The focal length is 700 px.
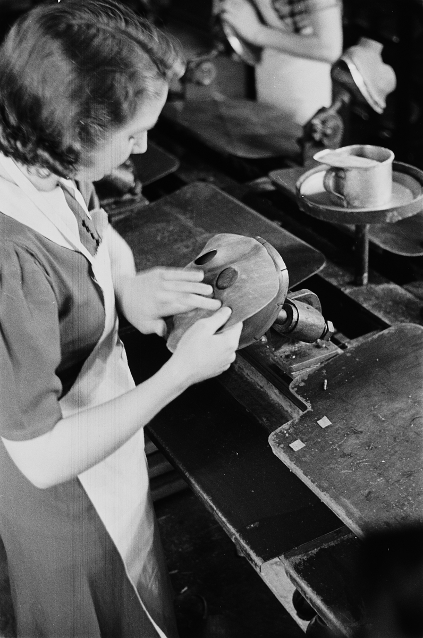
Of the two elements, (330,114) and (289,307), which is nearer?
(289,307)

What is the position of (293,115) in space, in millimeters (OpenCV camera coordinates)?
(340, -842, 2881)

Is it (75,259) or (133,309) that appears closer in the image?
(75,259)

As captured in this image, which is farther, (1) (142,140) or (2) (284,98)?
(2) (284,98)

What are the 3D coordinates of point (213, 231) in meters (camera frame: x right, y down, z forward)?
(0.01, -0.26, 2.07)

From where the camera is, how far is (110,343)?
1.30 m

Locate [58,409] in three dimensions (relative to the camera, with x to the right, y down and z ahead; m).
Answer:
(-0.23, 0.13, 1.03)

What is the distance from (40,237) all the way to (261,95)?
2303 millimetres

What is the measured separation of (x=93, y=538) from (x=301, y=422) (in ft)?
1.54

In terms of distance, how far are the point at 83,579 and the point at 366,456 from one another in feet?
2.06

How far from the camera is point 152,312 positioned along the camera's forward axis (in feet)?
4.33

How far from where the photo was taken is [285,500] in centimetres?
146

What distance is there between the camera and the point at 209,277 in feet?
4.14

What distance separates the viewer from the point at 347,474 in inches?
47.0

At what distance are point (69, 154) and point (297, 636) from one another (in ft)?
5.46

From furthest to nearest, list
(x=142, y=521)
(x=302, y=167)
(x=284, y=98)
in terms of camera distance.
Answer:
1. (x=284, y=98)
2. (x=302, y=167)
3. (x=142, y=521)

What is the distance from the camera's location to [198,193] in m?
2.31

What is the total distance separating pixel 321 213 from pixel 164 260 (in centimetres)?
48

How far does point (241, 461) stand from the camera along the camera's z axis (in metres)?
1.54

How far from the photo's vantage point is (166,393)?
1.07 metres

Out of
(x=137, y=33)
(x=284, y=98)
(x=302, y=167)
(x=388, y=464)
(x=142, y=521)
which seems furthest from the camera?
(x=284, y=98)

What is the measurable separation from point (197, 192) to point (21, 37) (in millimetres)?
1371

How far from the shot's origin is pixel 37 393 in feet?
3.30
